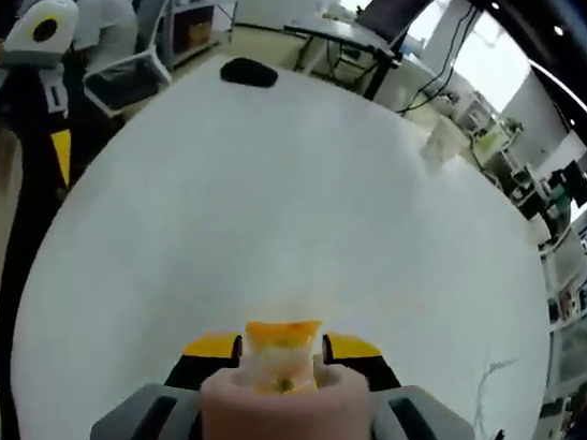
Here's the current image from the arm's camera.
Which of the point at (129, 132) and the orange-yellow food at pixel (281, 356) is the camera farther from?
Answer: The point at (129, 132) is further.
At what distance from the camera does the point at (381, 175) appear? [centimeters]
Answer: 28.9 centimeters.
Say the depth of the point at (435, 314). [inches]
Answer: I'd estimate 8.0 inches.
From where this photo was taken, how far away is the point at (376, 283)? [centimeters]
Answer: About 20.3 centimeters.
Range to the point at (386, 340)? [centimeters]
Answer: Somewhere near 17.6 centimeters.
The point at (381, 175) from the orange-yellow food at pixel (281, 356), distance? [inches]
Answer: That's roughly 9.9 inches.
